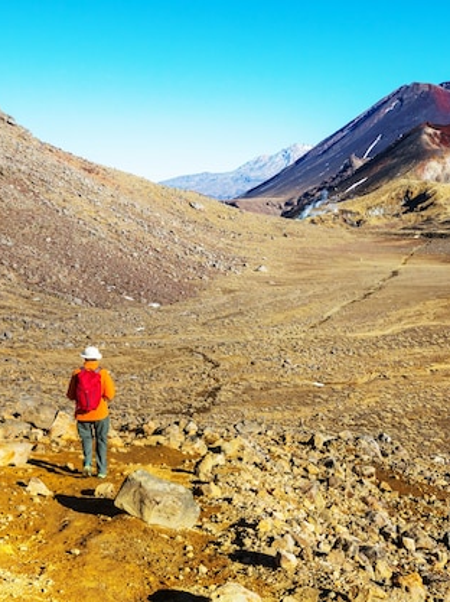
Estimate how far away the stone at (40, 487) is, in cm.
686.3
